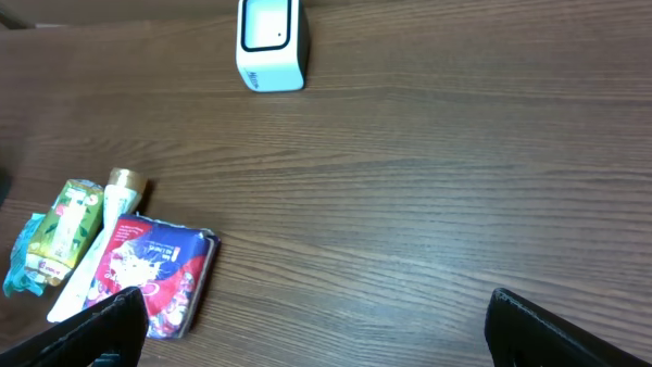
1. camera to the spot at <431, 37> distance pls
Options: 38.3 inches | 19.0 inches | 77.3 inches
19.0 inches
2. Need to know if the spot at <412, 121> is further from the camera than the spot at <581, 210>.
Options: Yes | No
Yes
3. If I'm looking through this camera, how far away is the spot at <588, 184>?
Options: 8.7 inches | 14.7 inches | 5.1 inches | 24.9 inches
14.7 inches
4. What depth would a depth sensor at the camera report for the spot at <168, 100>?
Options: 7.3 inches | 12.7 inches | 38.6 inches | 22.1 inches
22.1 inches
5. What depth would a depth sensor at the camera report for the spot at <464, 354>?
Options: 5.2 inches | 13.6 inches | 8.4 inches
13.6 inches
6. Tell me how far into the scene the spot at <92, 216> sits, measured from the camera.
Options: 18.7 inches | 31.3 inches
18.7 inches
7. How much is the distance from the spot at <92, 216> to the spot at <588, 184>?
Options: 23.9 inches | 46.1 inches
23.9 inches
